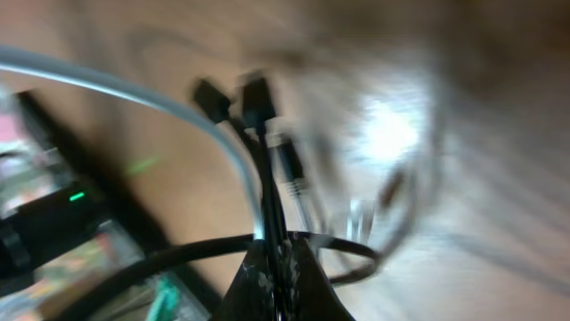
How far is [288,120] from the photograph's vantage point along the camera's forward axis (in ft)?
0.593

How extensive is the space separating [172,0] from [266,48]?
0.079 metres

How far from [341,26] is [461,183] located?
0.269 feet

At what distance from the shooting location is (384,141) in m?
0.152

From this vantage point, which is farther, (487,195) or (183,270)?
(183,270)

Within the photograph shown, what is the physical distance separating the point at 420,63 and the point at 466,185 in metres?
0.052

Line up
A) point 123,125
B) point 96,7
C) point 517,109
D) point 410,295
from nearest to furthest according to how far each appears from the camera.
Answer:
1. point 517,109
2. point 410,295
3. point 96,7
4. point 123,125

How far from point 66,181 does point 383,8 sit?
36.5 cm

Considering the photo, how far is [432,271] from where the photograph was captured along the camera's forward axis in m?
0.160

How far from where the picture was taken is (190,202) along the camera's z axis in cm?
27.2

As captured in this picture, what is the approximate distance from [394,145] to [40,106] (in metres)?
0.450

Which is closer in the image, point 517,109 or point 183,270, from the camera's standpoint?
point 517,109

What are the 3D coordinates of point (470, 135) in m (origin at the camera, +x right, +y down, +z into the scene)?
(0.070, -0.010, 0.130)

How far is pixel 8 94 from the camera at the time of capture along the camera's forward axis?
0.503 m

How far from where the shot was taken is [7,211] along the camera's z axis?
29.4 centimetres

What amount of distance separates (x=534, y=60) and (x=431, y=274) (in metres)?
0.101

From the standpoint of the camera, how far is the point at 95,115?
32.7 cm

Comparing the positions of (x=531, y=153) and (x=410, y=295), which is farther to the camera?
(x=410, y=295)

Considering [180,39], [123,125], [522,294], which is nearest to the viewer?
[522,294]

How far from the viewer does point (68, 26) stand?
0.976 feet

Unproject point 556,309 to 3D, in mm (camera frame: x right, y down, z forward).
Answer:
(104, 57, 133)

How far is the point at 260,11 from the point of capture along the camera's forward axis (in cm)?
16.7

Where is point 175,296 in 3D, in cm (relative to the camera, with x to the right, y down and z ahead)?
(-10.2, 12.6, 30.8)
